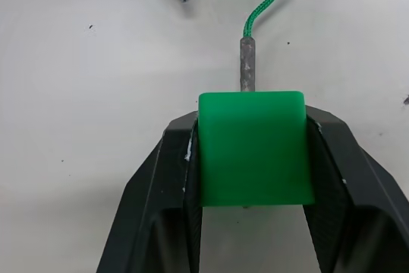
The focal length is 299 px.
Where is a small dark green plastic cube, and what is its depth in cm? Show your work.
Position in the image: (251, 147)
Endpoints: (254, 92), (258, 205)
Apparent size = √((258 − 254)² + (205 − 92)²) = 113 px
Actual size ≈ 2.8 cm
Depth = focal length × actual size ÷ apparent size = 299 × 2.8 ÷ 113 = 7.4 cm
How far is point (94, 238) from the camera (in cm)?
9.1
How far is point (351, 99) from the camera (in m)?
0.105
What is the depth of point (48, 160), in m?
0.099
